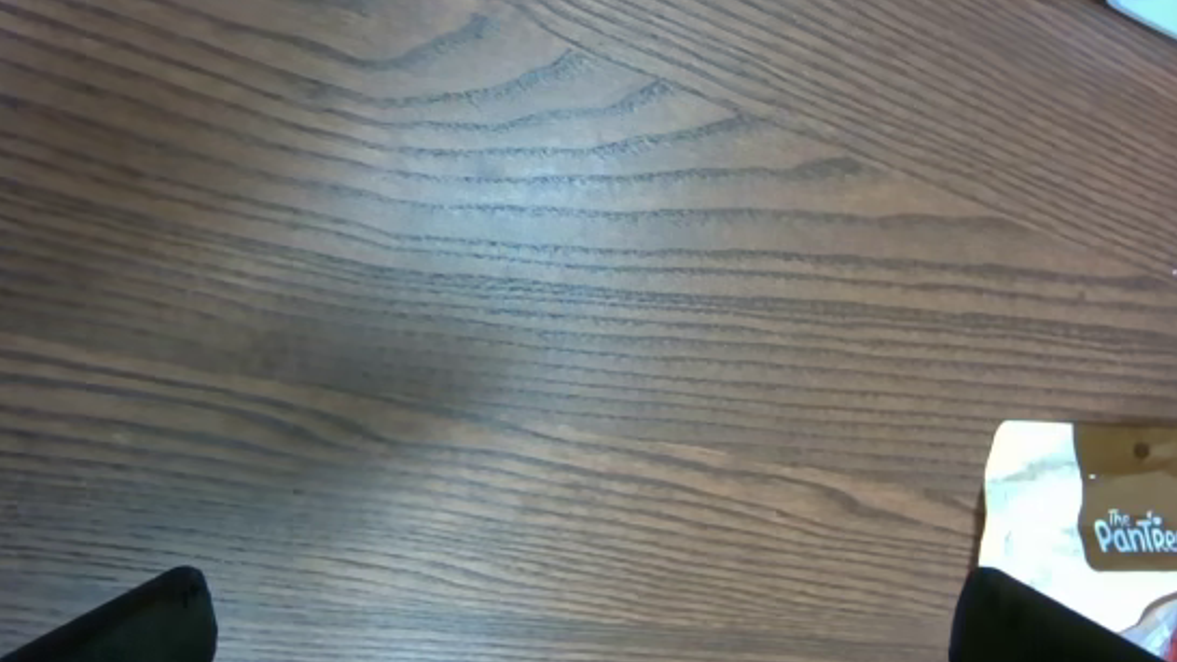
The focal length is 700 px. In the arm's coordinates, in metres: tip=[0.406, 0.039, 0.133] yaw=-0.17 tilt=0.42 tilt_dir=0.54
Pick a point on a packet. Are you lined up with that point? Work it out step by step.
Packet: at (1117, 499)
Spot straight below the gripper: (429, 383)
Error right in the picture: about 0.311 m
Error up in the picture: about -0.070 m
Picture right, in the arm's axes = (cos(yaw), sin(yaw)) = (cos(-0.17), sin(-0.17)) = (0.986, -0.169)
Picture up, in the arm's axes = (-sin(yaw), cos(yaw)) = (0.169, 0.986)
Move = error right * picture right + error up * picture up = 0.311 * (0.986, -0.169) + (-0.070) * (0.169, 0.986) = (0.295, -0.122) m
Goal = tip + move = (0.406, 0.039) + (0.295, -0.122) = (0.701, -0.083) m
Distance to move = sqrt(0.295^2 + (-0.122)^2) = 0.319 m
Lined up (within 0.02 m)? 0.319 >= 0.02, so no
